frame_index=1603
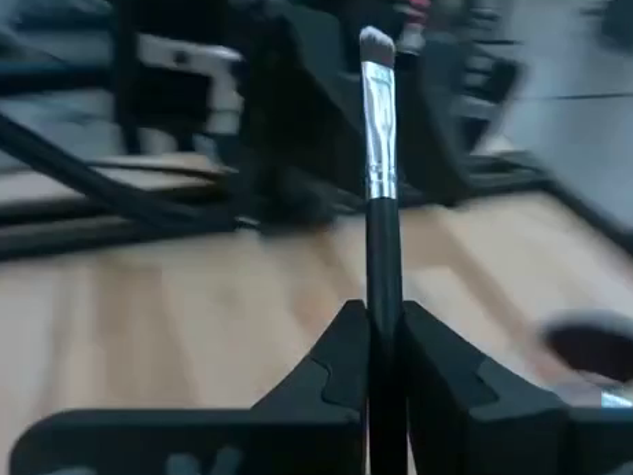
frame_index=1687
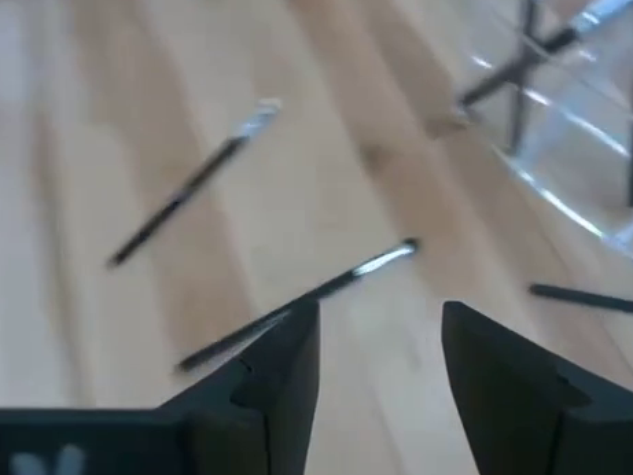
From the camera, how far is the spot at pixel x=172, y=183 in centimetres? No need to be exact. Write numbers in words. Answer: Twenty-eight centimetres.
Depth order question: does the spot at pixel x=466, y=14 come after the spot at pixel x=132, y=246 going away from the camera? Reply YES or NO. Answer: YES.
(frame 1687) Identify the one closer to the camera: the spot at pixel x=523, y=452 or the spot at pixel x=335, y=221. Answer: The spot at pixel x=523, y=452.
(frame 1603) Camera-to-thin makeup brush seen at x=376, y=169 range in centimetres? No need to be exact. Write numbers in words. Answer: Ten centimetres.
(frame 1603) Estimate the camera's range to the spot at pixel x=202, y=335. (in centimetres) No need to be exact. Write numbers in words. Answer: Thirty-seven centimetres.
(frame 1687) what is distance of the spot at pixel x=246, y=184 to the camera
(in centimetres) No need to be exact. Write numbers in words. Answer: Twenty-seven centimetres.
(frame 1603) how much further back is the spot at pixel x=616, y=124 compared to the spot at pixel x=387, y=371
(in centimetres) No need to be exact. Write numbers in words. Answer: Three hundred six centimetres.
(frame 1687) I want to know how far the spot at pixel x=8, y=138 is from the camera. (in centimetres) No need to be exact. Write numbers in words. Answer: Thirty centimetres.
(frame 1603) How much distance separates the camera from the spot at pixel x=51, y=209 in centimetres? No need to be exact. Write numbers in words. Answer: Forty-five centimetres.
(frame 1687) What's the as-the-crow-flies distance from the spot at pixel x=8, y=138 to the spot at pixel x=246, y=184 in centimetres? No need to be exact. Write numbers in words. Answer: Seventeen centimetres.
